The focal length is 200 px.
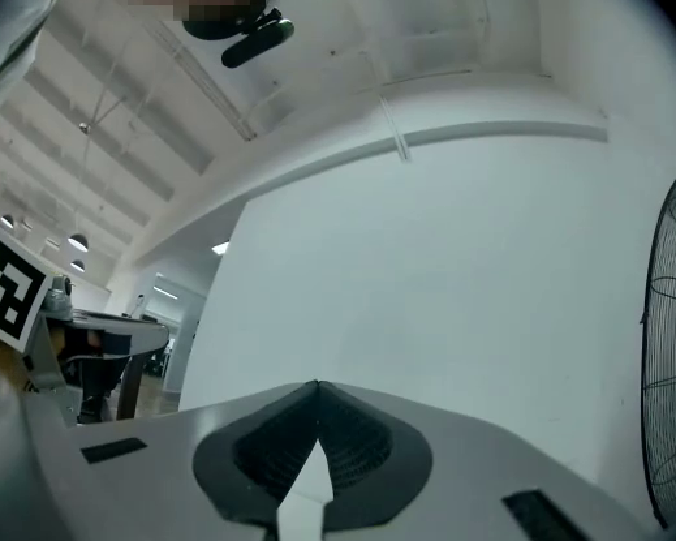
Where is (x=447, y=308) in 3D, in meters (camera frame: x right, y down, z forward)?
(0.286, 0.094, 0.475)

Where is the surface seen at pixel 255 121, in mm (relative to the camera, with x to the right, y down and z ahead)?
(-871, -1668, 1807)

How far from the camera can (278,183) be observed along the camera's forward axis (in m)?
1.163

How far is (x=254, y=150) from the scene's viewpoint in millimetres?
1729

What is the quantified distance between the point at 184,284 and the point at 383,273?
4783 mm

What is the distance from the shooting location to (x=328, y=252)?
726mm

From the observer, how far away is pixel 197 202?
1.781 meters

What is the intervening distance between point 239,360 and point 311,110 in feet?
7.464

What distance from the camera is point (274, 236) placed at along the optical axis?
3.015 feet

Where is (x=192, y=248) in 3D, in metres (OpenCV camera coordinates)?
(-1.656, -0.282, 1.908)

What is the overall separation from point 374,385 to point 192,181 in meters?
3.855

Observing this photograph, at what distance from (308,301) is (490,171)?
0.855 metres

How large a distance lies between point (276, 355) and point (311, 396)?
0.571m

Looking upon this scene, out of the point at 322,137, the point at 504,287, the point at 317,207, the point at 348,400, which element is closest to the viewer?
the point at 348,400

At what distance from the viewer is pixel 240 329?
70.9 centimetres

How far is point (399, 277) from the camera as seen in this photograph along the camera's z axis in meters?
0.571

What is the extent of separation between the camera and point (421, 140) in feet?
2.808

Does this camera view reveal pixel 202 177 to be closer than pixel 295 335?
No

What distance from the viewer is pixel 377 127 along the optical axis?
99.5 centimetres

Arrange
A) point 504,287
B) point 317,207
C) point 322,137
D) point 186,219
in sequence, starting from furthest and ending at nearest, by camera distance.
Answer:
point 186,219
point 322,137
point 317,207
point 504,287

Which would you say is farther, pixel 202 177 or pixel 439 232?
pixel 202 177

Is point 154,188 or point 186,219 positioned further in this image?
point 154,188

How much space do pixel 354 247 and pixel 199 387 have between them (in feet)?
2.859
